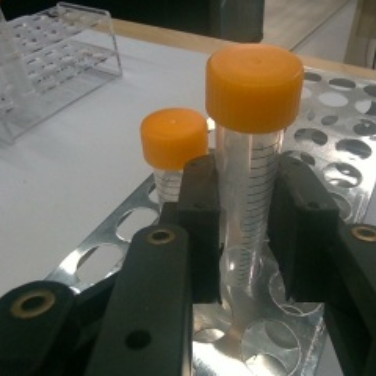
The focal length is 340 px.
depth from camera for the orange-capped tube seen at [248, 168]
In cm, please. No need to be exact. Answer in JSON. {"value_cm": 8}
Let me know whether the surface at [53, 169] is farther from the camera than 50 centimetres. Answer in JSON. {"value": false}
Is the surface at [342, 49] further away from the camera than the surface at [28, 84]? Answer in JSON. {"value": true}
